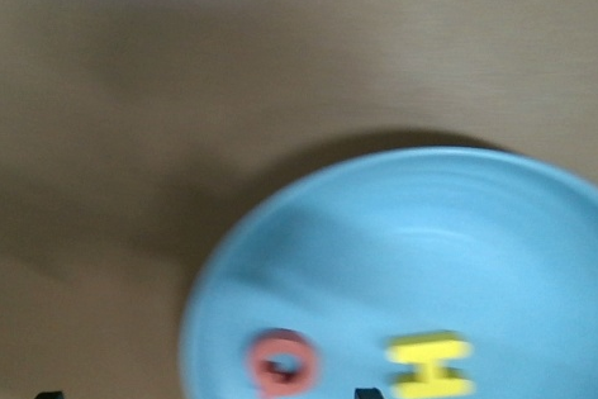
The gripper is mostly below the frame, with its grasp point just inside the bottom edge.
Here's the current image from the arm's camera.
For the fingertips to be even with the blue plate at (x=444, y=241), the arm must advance 0.046 m.
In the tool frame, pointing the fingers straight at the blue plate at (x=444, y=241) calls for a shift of 0.095 m right and 0.045 m up.
